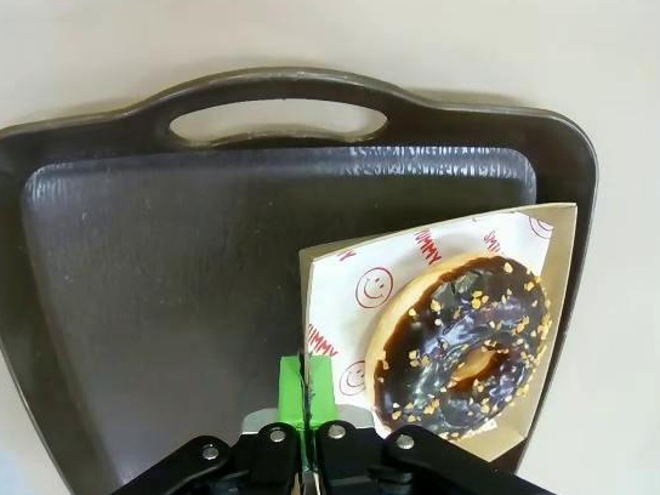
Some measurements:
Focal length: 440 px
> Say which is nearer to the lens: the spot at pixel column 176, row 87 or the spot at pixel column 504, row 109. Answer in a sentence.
Checking the spot at pixel column 176, row 87 against the spot at pixel column 504, row 109, the one with less depth is the spot at pixel column 176, row 87.
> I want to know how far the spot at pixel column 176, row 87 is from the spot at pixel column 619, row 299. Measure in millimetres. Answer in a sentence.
Measured in 3D, the distance from the spot at pixel column 176, row 87 to the spot at pixel column 619, row 299 is 284mm.
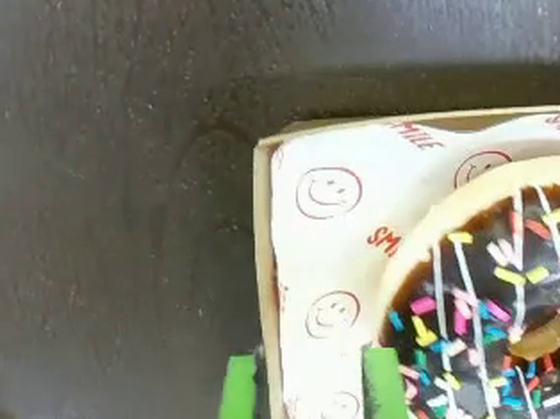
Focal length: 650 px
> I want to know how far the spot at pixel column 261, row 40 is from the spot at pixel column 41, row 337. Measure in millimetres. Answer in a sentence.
Measured in 3D, the distance from the spot at pixel column 261, row 40 to the spot at pixel column 41, row 337 is 130mm.
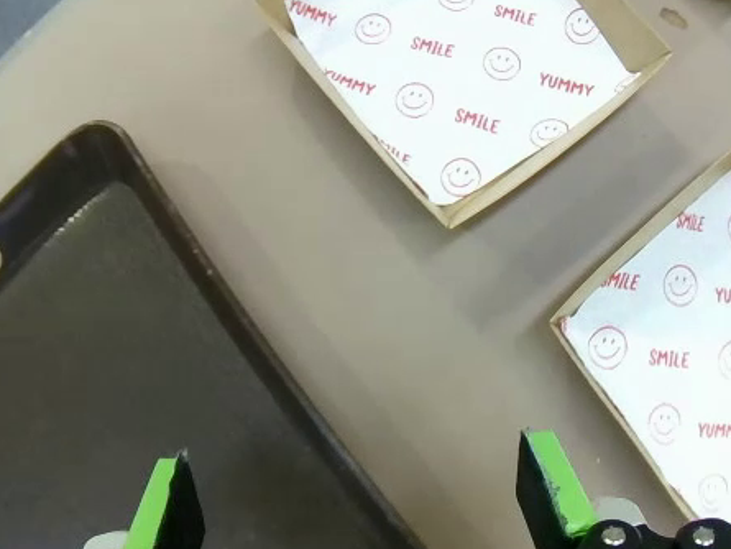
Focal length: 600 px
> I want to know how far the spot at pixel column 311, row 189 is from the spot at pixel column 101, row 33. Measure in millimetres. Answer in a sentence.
Measured in 3D, the distance from the spot at pixel column 311, row 189 to the spot at pixel column 101, row 33 is 165mm.
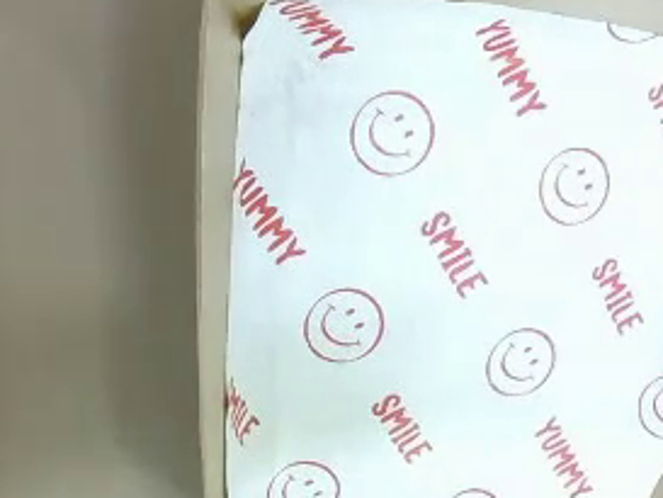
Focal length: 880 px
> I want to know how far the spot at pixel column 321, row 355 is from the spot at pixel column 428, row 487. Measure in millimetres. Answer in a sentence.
Measured in 3D, the distance from the spot at pixel column 321, row 355 to the spot at pixel column 428, row 487 is 47mm.
